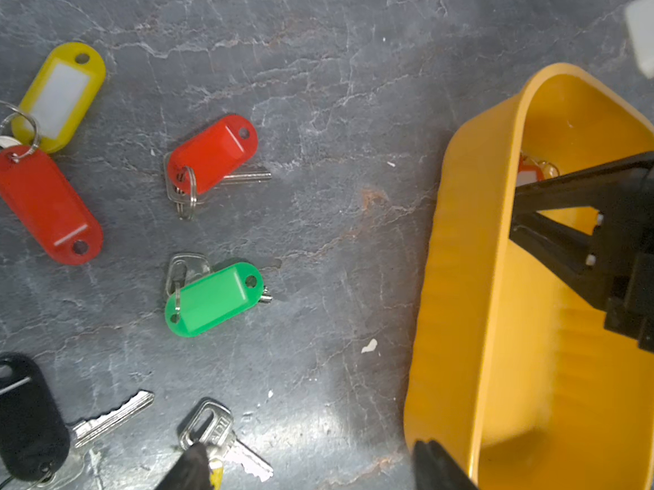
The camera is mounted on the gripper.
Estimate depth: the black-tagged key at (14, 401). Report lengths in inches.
5.8 in
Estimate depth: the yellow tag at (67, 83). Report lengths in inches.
6.1 in
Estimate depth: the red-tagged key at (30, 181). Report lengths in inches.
5.8 in
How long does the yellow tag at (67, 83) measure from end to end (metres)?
0.040 m
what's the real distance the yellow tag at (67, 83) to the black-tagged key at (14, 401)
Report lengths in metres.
0.121 m
